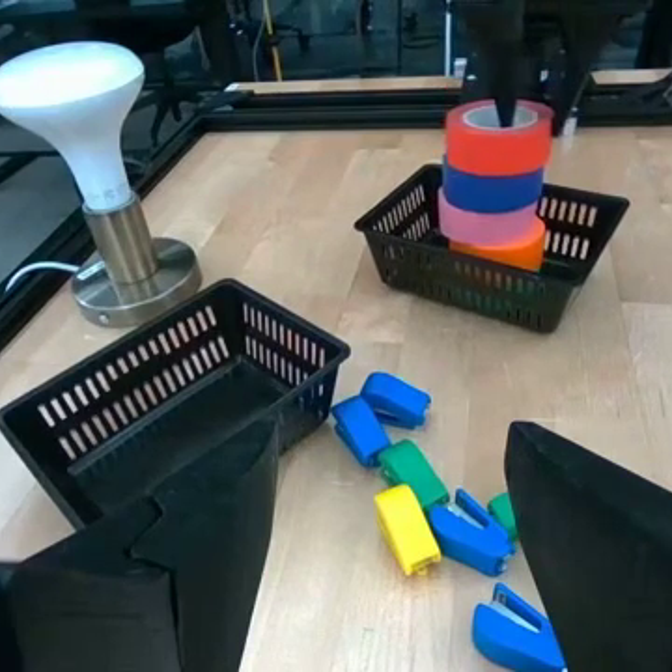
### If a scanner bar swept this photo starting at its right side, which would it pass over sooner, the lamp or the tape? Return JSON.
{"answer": "the tape"}

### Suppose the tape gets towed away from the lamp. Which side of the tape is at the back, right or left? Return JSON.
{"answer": "left"}

